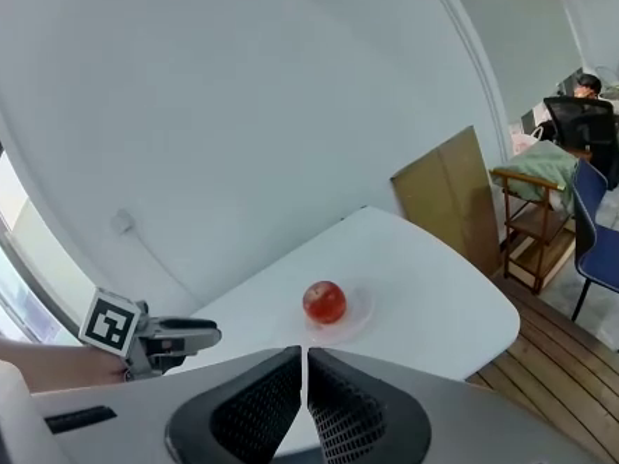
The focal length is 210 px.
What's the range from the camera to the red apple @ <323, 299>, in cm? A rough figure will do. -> ~36 cm
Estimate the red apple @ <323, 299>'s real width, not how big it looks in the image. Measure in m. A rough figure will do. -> ~0.08 m
